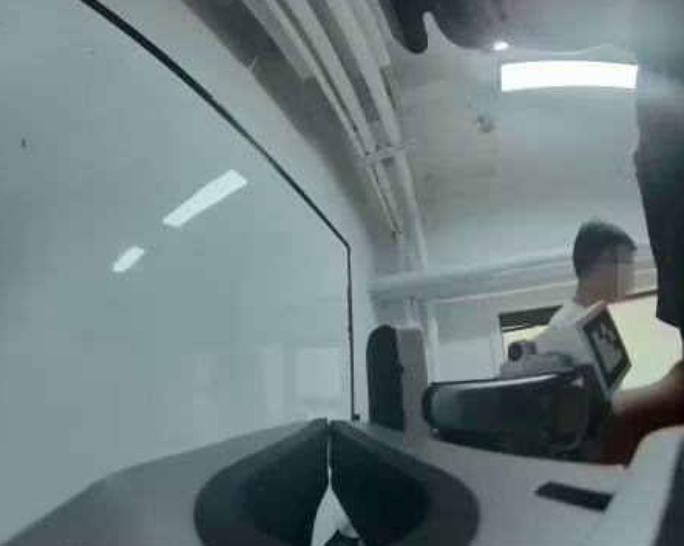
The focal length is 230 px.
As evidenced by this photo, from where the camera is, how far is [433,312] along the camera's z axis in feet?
7.026

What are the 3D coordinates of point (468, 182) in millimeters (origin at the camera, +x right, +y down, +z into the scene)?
(1513, -1113, 2595)

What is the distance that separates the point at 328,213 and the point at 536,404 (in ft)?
5.230

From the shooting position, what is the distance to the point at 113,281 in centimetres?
18.1

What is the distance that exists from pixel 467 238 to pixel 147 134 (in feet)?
8.638

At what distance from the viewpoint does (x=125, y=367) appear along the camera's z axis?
17.1 cm

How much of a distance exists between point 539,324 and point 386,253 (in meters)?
1.806

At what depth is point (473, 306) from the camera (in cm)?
219.4

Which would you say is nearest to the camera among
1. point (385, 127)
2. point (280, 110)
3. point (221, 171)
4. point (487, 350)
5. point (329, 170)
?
point (221, 171)

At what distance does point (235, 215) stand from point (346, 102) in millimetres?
1348

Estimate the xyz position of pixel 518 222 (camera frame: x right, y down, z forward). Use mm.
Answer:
(1905, -591, 2228)

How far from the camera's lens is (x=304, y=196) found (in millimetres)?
615

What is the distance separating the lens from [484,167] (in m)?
2.419

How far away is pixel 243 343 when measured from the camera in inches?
13.00

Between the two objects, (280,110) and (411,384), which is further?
(280,110)

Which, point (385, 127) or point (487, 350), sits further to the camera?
point (487, 350)

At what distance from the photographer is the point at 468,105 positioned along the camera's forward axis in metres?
1.828
